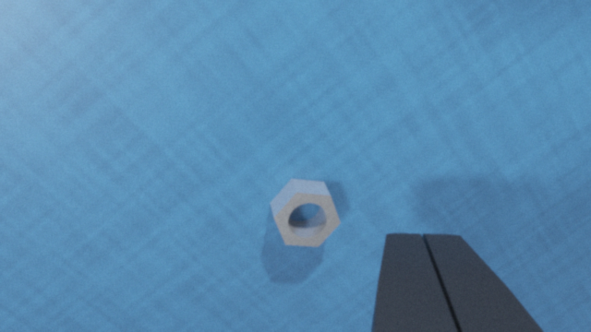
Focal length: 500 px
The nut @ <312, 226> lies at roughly 0.140 metres from the camera.
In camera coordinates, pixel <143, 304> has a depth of 0.146 metres.
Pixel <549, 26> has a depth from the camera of 0.131 metres.
